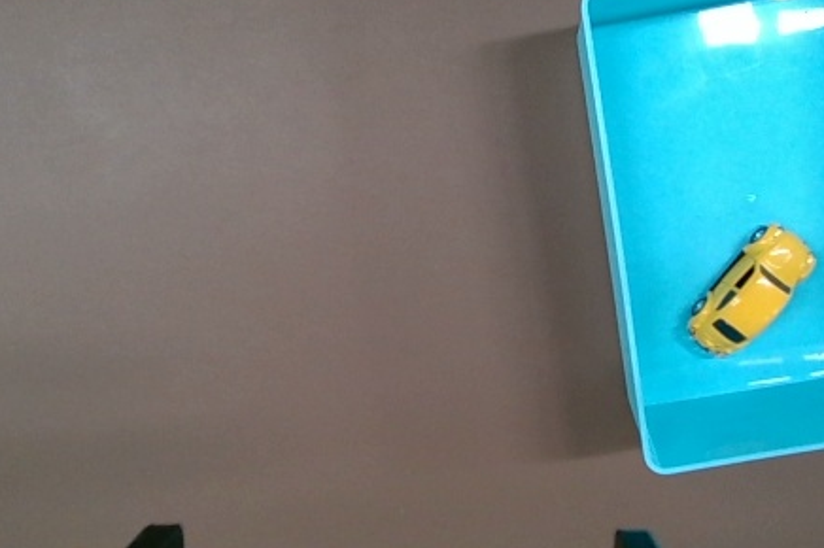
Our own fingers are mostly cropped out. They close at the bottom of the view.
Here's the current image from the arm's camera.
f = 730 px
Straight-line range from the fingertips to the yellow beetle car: 441 millimeters.
